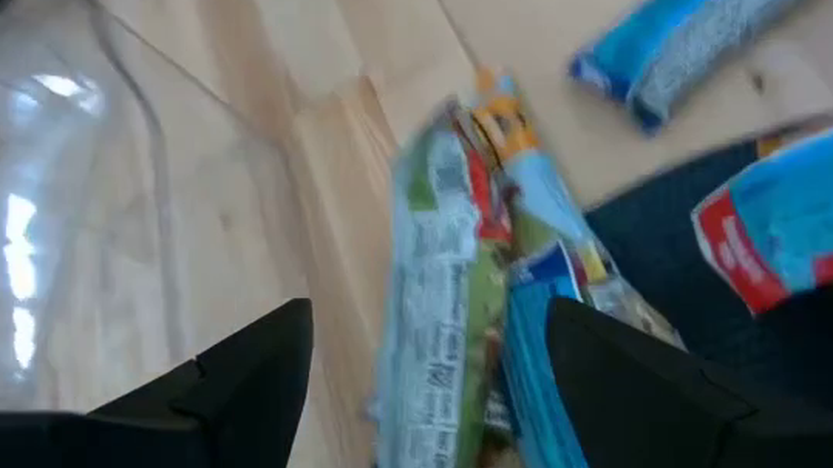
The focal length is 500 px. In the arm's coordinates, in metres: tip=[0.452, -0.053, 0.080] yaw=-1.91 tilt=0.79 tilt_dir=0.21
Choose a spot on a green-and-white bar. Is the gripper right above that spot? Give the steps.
Green-and-white bar: at (433, 261)
Going straight down, the gripper lands at: (473, 334)
Offset right in the image ≈ -0.012 m
Offset up in the image ≈ 0.021 m
Image right, in the arm's axes = (cos(yaw), sin(yaw)) = (cos(-1.91), sin(-1.91)) = (-0.333, -0.943)
Image up, in the arm's axes = (-sin(yaw), cos(yaw)) = (0.943, -0.333)
Move = offset right * image right + offset up * image up = -0.012 * (-0.333, -0.943) + 0.021 * (0.943, -0.333) = (0.024, 0.004) m
Target = tip + move = (0.452, -0.053) + (0.024, 0.004) = (0.476, -0.049) m
Length of the move = sqrt(0.024^2 + 0.004^2) = 0.024 m
Lined up (within 0.02 m)? 0.024 >= 0.02, so no
